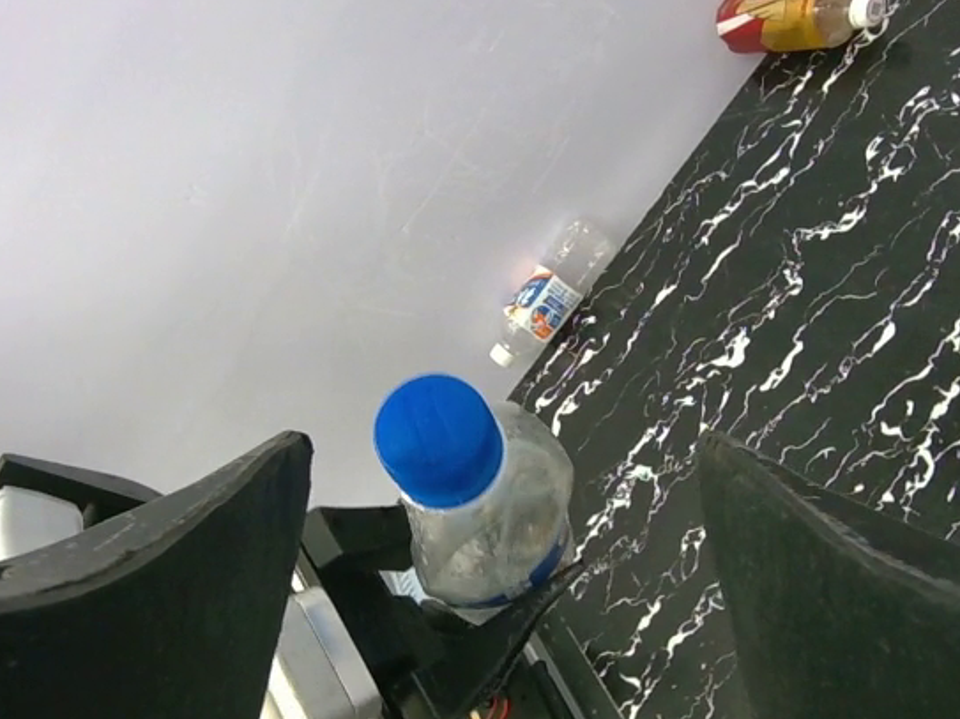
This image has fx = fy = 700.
Projected onto the approach axis, the distance from the fingertips to the blue cap comes to 1.4 cm.
Relative to my fingers, the blue cap is on my left.
